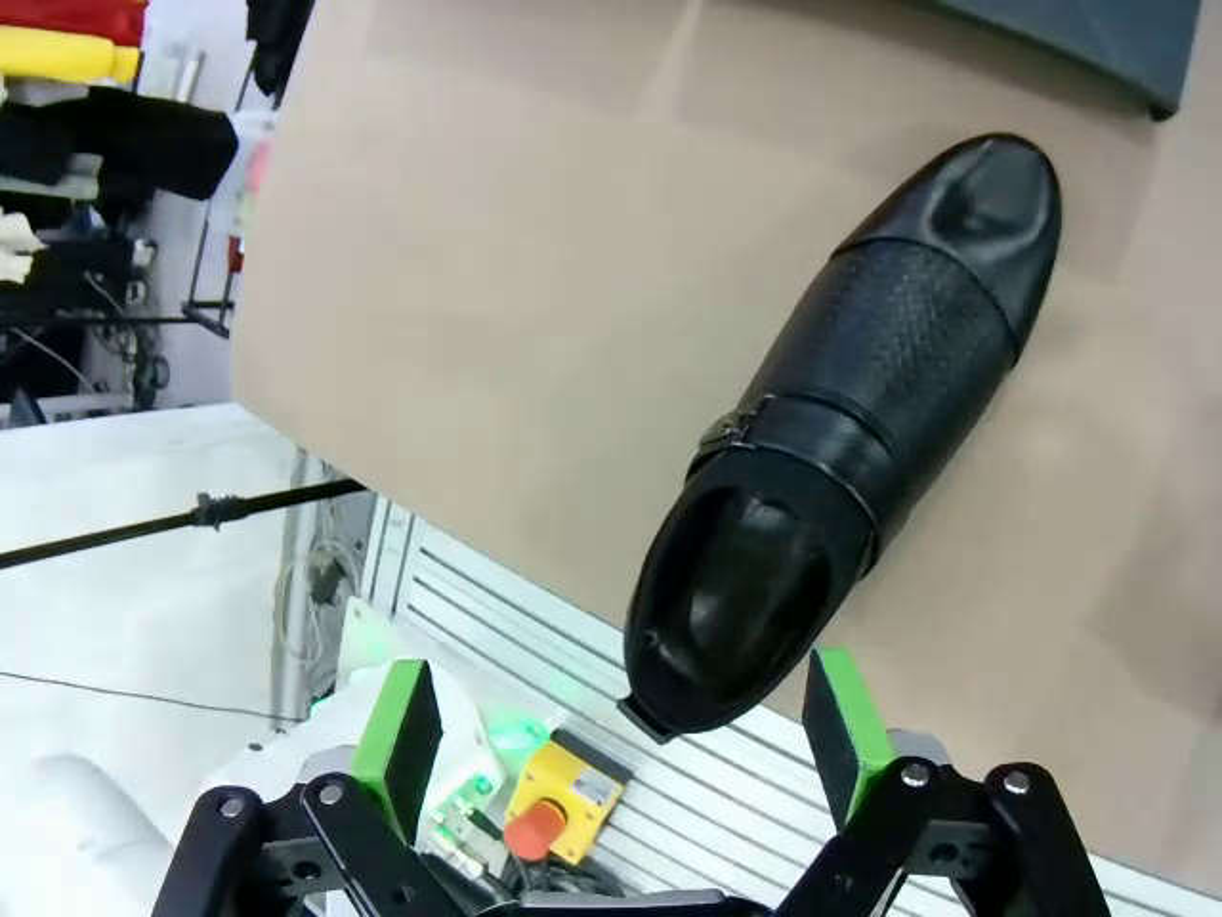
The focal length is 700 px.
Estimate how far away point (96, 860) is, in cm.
29.8
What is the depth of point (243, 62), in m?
1.698
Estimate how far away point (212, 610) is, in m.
1.659
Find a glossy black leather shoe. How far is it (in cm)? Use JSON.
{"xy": [884, 367], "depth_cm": 22.4}
